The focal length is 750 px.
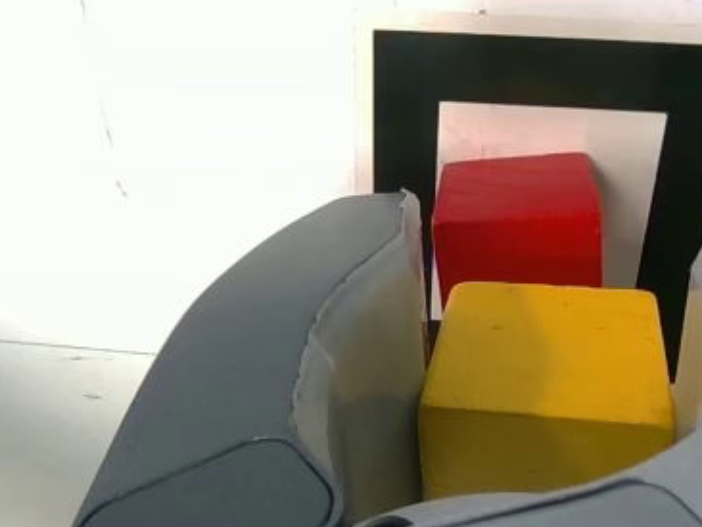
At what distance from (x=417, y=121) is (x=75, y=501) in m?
0.21

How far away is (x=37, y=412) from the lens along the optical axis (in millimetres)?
281

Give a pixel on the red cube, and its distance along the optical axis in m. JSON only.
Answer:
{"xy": [520, 219], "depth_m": 0.174}

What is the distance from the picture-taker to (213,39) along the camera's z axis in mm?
204

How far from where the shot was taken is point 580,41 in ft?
0.61

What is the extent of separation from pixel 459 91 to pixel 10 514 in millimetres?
248

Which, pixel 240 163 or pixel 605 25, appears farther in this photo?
pixel 240 163

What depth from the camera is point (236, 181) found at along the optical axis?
0.730 ft

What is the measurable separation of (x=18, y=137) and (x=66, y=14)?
0.04 m

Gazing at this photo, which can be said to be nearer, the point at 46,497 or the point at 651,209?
the point at 651,209

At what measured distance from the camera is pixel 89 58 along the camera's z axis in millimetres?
213

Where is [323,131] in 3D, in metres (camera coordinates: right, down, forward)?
(-0.007, -0.037, 0.210)

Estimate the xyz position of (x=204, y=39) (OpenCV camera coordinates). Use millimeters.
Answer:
(-39, -60, 204)

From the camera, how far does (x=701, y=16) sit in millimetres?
178

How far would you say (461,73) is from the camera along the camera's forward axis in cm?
19.6

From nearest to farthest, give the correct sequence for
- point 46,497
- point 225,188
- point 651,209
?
point 651,209
point 225,188
point 46,497

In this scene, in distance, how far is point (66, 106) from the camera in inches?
8.69

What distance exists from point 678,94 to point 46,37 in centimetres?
17.1
